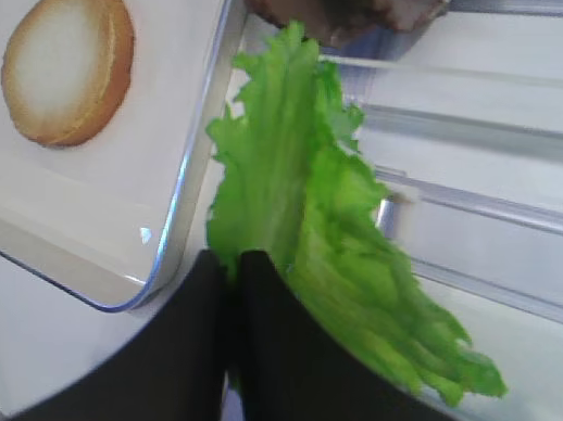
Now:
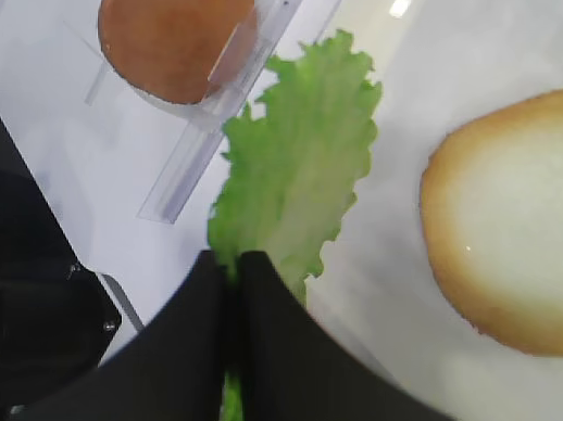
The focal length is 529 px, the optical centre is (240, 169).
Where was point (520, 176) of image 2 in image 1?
[42, 43]
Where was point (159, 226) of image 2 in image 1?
out of view
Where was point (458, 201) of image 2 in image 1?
[19, 75]
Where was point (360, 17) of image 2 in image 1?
out of view
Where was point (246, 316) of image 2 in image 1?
on the gripper
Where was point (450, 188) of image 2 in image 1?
[14, 69]
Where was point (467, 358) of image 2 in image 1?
[55, 177]
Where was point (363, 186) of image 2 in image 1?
out of view
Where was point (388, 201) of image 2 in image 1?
[4, 107]
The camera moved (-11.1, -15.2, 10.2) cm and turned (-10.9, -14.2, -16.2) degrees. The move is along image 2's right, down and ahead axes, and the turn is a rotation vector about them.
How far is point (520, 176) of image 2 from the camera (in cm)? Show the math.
Same point in image 1: (42, 43)
Lens distortion: small
Without the rotation = (42, 43) rotated by (10.9, 14.2, 16.2) degrees = (228, -93)
Disparity in x = 228 - 520 = -292 px
Pixels from centre = 228 - 240 = -12 px
Depth = (focal length * move right - pixels from centre * move ahead) / disparity = (529 * (-11.1) - (-12) * 10.2) / (-292) = (-5871.9 - (-122.4)) / (-292) = -5749.5 / (-292) = 19.7 cm
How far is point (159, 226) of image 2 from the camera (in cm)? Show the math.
Same point in image 1: out of view, so can't triangulate
Depth by eye: about 38.2 cm
